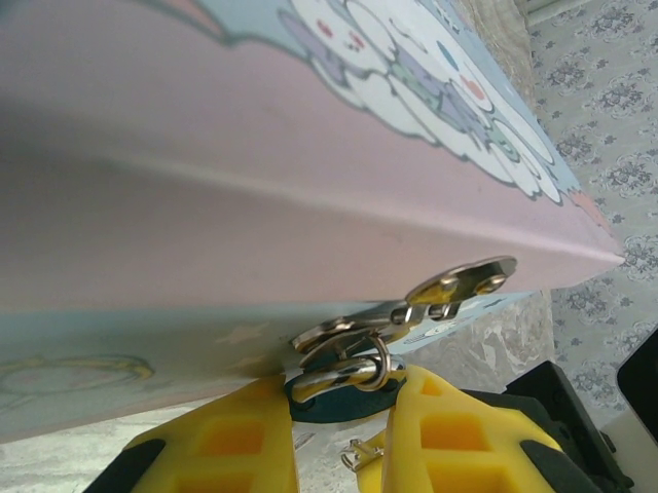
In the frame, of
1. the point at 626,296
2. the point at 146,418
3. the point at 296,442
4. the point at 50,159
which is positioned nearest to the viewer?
the point at 50,159

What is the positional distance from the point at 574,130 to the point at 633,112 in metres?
0.07

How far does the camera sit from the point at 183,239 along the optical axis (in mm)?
41

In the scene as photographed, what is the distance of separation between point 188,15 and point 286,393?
2.67 inches

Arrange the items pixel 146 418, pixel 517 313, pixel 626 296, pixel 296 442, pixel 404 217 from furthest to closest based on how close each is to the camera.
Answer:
pixel 626 296, pixel 517 313, pixel 296 442, pixel 146 418, pixel 404 217

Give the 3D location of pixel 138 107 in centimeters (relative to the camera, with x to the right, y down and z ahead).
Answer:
(-1.5, -1.1, 3.2)

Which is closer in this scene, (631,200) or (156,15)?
(156,15)

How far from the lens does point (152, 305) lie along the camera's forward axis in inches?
2.01

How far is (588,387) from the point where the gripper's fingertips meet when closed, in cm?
58.5

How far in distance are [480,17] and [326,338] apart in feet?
1.61

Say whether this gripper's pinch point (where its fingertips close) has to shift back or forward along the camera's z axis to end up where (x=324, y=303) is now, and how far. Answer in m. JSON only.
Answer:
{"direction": "back", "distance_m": 0.027}

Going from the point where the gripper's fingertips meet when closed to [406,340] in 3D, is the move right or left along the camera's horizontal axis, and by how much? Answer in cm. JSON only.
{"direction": "right", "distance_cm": 2.0}

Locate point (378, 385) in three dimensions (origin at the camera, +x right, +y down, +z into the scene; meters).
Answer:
(0.010, 0.027, 0.079)

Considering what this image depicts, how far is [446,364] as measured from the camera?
32.2cm

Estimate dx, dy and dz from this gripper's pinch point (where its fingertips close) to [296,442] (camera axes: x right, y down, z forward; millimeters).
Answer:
(-17, 61, 103)

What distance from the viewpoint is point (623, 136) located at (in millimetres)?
550

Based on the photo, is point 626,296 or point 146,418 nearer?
point 146,418

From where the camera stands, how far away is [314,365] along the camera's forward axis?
0.08 m

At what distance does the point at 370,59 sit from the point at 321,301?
0.127 ft

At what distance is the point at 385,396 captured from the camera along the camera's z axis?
89mm

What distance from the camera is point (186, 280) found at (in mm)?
48

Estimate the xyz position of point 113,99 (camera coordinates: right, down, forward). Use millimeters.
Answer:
(-17, -12, 31)

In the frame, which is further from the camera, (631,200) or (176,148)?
(631,200)

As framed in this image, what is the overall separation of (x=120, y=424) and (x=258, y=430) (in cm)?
9.7

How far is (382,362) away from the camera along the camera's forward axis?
0.08m

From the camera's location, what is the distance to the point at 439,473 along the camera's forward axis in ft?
0.18
